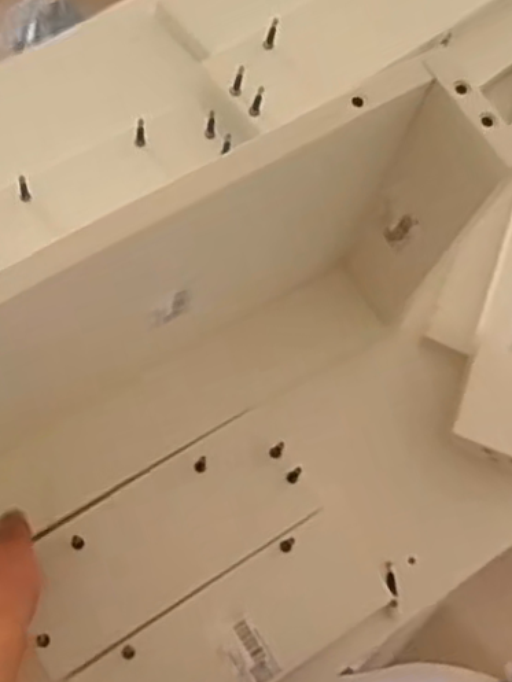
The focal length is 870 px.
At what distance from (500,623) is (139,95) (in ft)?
4.072

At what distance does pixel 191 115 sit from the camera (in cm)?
78.8

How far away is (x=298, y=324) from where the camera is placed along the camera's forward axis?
0.800m

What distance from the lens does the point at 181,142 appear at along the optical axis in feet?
2.543

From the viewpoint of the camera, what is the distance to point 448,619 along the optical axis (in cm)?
147.2

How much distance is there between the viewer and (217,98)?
30.71 inches

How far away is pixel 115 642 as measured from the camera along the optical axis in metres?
0.639

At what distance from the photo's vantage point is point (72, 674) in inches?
24.60

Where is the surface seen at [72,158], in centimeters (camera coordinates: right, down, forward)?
(-16.5, -16.2, 77.0)

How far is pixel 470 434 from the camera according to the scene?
0.695 metres

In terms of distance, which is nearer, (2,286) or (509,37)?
(2,286)

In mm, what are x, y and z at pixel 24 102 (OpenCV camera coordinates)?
(-216, -221, 802)

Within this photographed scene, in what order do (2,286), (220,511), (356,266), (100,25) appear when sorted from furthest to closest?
1. (100,25)
2. (356,266)
3. (220,511)
4. (2,286)

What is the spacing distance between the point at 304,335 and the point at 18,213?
0.277 metres

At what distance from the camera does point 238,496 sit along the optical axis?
0.679 m

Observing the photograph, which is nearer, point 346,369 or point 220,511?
point 220,511

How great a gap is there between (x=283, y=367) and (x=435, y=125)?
0.301 metres

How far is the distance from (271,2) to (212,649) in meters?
0.593

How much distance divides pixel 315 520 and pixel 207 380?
0.171m

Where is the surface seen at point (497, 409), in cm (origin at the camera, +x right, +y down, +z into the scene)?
(19.1, 5.6, 70.2)

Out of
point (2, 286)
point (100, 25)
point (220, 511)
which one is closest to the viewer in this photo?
point (2, 286)

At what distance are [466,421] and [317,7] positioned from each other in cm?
42.2

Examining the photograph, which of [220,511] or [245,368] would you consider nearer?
[220,511]
